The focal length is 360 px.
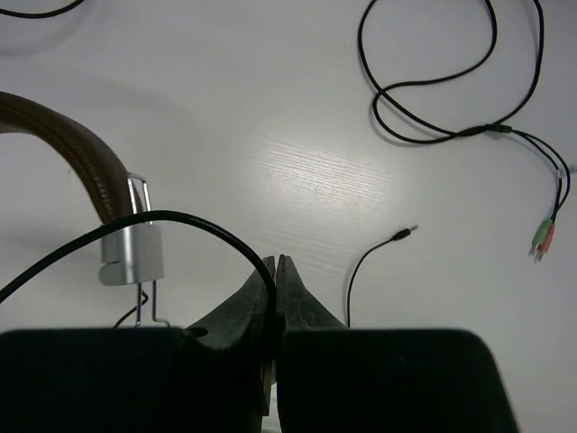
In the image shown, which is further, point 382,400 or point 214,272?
point 214,272

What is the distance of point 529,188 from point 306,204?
0.27 m

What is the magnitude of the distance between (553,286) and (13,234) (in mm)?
573

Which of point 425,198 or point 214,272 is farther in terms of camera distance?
point 425,198

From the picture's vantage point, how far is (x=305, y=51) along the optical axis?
396 mm

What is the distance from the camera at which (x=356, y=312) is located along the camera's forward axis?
37.0 cm

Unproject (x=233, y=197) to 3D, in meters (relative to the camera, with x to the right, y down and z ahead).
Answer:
(-0.058, -0.023, 0.367)

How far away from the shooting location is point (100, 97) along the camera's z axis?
1.181 feet

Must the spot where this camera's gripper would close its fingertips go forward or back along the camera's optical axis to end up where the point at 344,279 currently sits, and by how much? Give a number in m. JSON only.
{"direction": "forward", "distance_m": 0.224}

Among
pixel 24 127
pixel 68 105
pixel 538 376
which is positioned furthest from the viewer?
pixel 538 376

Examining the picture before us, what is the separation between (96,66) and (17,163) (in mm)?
125

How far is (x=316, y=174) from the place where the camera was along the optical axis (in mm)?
382

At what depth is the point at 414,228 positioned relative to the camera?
1.276 feet

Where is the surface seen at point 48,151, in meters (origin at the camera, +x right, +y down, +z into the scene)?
(-0.239, -0.067, 0.348)

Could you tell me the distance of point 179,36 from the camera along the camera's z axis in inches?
14.89

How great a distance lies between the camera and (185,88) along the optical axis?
1.223ft

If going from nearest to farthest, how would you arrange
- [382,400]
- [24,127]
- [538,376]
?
[382,400], [24,127], [538,376]

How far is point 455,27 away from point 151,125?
0.37 metres

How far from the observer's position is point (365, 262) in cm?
37.7

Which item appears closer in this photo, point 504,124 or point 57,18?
point 57,18

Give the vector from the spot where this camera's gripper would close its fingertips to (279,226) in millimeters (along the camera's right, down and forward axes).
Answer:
(-6, -11, 221)

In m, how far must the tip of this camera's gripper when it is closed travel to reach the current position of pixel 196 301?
0.23

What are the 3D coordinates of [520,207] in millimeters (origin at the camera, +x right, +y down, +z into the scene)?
(267, -14, 409)

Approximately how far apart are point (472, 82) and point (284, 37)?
229 millimetres

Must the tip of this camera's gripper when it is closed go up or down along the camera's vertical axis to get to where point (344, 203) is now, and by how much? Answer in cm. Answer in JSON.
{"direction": "up", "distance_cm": 3.6}

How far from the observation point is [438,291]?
15.14 inches

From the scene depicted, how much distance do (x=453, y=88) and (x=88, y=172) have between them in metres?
0.41
